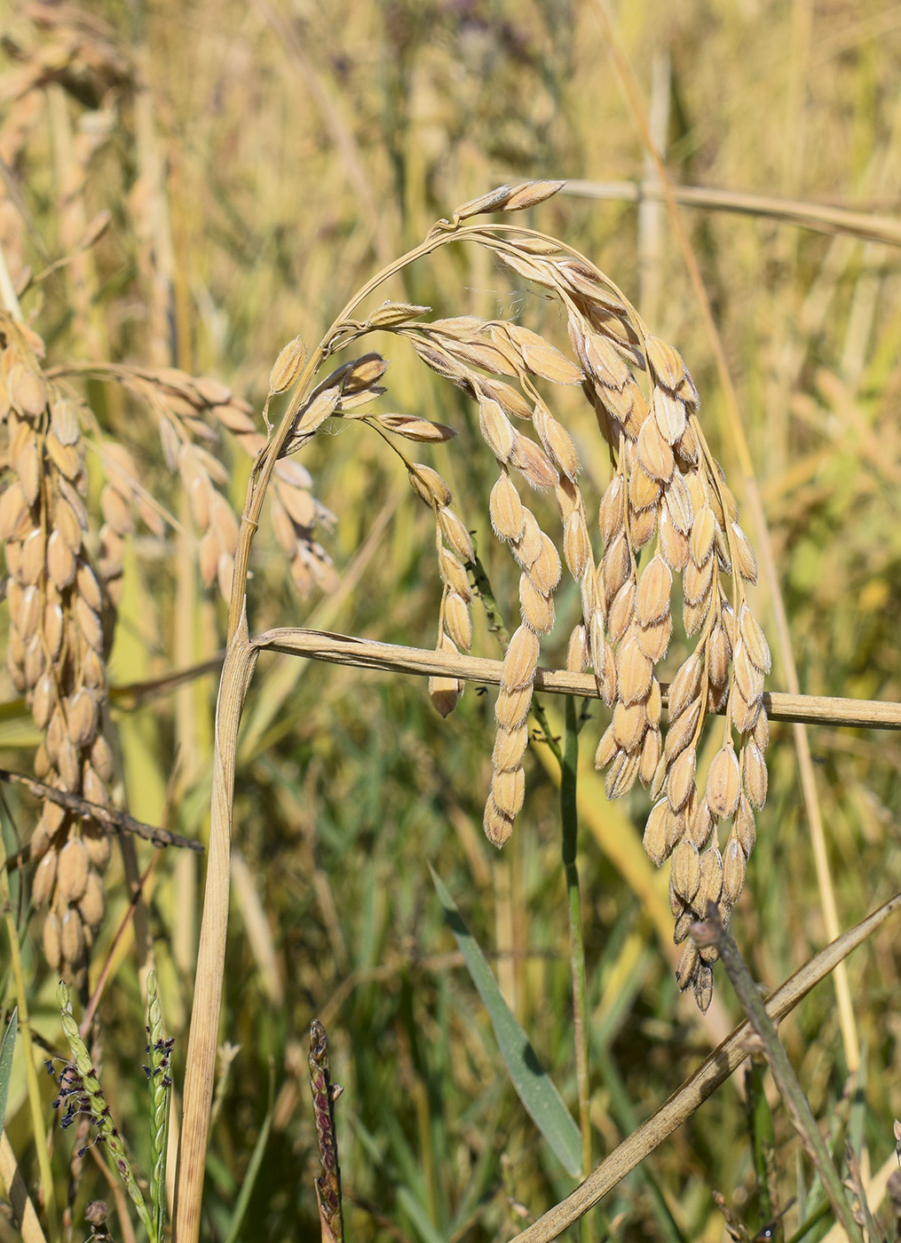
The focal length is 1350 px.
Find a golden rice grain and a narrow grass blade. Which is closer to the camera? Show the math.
Golden rice grain: at (723, 782), depth: about 13.4 cm
Narrow grass blade: at (517, 1047), depth: about 15.8 cm
Compare the depths: 13.4 < 15.8
Closer: golden rice grain
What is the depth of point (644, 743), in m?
0.137
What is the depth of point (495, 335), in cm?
13.9
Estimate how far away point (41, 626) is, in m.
0.164
